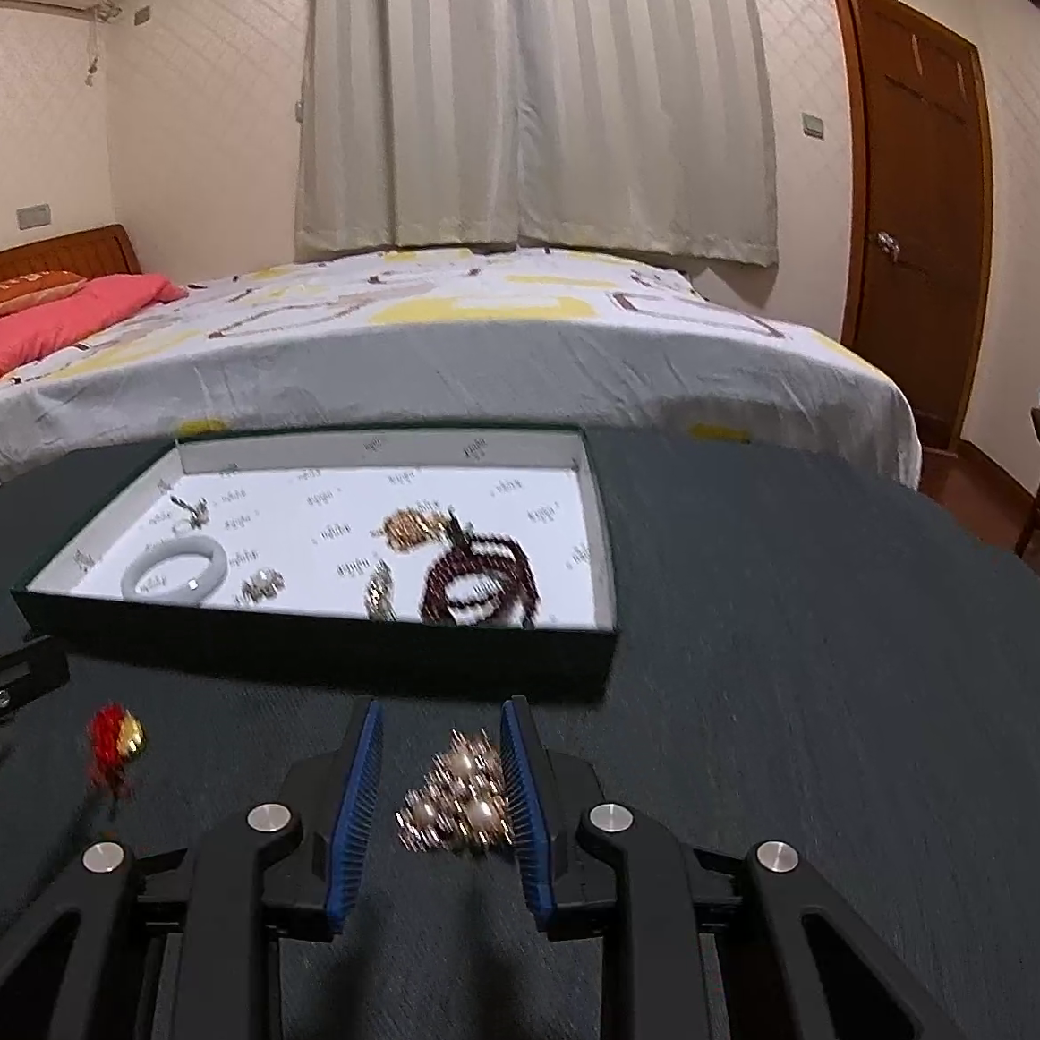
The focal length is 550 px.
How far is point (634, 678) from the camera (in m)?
0.227
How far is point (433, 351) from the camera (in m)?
0.525
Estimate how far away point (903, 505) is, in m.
0.342
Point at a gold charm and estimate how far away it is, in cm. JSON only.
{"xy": [409, 527], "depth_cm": 31.9}
